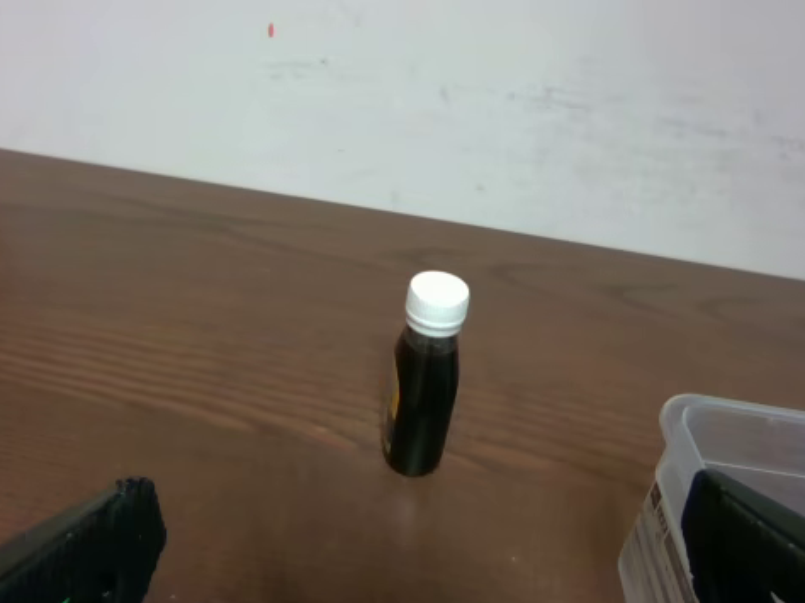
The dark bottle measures 3.4cm across.
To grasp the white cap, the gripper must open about 2.9cm.
